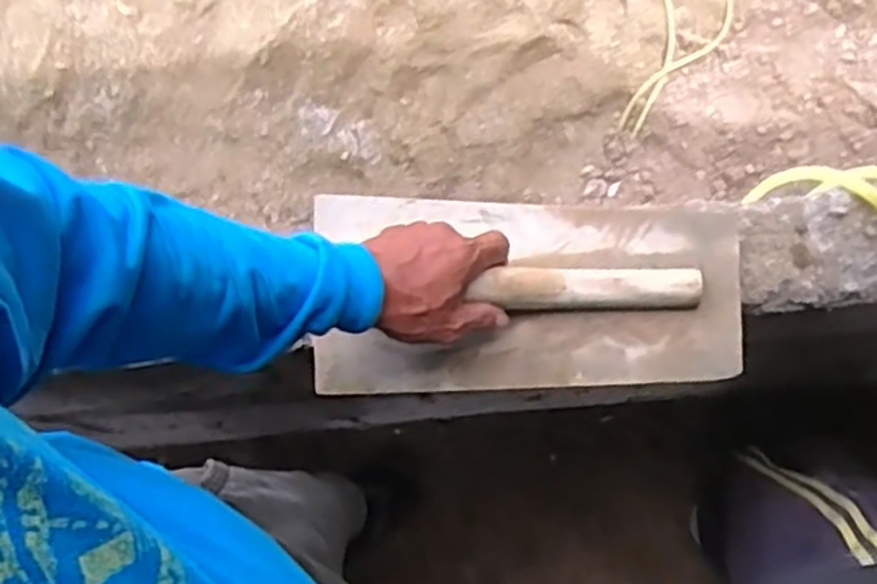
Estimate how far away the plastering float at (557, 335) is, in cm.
63.0
